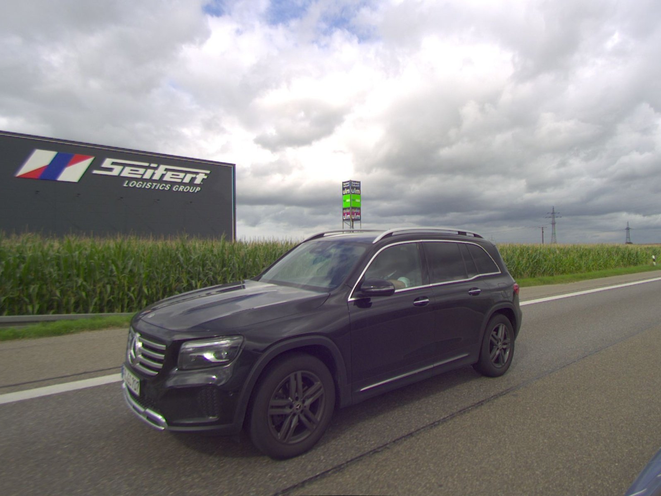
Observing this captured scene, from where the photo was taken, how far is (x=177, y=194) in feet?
187

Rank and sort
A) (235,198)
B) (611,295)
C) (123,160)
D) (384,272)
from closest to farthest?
(384,272)
(611,295)
(123,160)
(235,198)

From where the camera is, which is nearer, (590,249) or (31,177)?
(590,249)

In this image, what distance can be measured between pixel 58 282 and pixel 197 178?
51020mm

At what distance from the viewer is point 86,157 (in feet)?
165

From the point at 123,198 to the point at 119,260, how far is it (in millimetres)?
46865

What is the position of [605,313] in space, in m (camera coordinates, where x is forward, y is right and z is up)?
(8.96, 6.15, -1.40)

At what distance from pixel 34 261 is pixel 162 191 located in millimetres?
47466

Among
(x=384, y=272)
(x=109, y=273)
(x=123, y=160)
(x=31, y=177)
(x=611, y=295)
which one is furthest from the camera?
(x=123, y=160)

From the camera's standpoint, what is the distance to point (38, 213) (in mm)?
47266

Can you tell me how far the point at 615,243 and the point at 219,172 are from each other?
50194 mm

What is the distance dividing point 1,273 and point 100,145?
47817mm

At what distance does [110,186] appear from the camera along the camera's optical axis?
170ft

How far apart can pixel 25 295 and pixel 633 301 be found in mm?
15217

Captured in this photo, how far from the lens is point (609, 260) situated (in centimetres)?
3328

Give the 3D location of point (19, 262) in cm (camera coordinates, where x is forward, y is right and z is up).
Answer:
(1044, -767, -34)

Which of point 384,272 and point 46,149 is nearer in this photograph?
point 384,272

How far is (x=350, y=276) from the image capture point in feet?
17.5

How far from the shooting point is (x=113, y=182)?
52.0 meters

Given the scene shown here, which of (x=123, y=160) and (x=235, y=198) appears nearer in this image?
(x=123, y=160)

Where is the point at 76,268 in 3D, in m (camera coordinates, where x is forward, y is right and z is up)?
(10.46, -6.30, -0.48)

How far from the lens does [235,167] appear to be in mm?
62438

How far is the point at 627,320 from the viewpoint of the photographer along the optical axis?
807 cm
